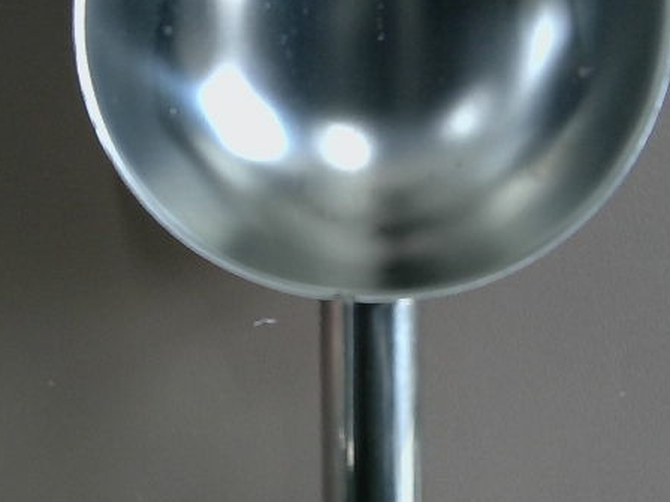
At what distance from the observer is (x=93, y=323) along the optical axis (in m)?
0.169

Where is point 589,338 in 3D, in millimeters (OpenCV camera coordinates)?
(64, 22, 178)

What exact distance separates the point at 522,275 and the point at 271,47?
85 mm

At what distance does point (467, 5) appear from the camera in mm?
126

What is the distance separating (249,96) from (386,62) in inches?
1.04

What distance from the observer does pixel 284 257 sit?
115mm

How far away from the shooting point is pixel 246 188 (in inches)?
4.85

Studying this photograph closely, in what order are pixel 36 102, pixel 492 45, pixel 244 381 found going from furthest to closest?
pixel 244 381 → pixel 36 102 → pixel 492 45

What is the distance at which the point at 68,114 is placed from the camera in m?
0.152

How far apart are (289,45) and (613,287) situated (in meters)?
0.101

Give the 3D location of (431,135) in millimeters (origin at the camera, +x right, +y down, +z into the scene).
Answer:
(18, -21, 128)

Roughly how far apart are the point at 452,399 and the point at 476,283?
0.244 ft

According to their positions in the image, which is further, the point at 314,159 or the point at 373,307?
the point at 314,159

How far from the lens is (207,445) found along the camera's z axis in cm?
18.1

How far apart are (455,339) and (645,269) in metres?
0.049

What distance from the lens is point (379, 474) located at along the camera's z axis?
0.105 m

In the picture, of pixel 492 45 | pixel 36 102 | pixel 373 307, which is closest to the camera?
pixel 373 307

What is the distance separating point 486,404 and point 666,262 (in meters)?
0.056

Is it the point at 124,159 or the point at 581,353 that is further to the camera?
the point at 581,353

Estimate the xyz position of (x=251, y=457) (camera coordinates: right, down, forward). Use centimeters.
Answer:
(-2.2, 5.4, 18.3)

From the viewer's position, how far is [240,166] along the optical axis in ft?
0.407

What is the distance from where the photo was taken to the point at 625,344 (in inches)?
7.04

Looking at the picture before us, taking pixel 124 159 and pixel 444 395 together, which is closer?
pixel 124 159
